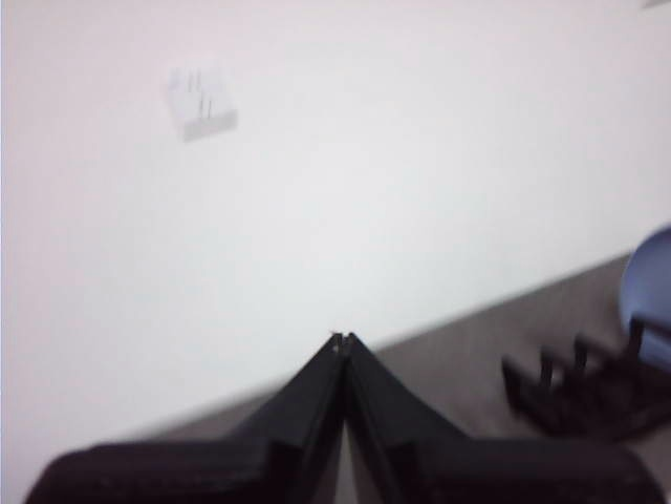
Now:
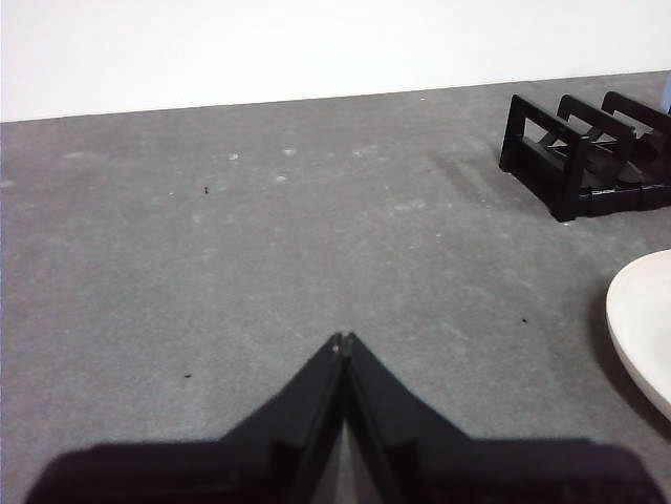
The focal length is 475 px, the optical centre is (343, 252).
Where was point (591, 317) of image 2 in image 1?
out of view
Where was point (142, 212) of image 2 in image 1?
out of view
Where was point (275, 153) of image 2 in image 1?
hidden
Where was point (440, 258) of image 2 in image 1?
out of view
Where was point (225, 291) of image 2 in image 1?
out of view
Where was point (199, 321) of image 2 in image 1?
out of view
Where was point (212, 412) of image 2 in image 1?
out of view
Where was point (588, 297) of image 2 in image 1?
out of view
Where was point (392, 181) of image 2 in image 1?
hidden
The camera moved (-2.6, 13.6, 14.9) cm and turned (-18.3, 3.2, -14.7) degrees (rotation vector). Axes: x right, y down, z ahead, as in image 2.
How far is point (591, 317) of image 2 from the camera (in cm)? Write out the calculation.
In image 1: out of view, so can't triangulate
Depth by eye: about 32.1 cm
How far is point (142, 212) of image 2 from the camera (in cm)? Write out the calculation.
In image 1: out of view, so can't triangulate
Depth by eye: about 44.6 cm
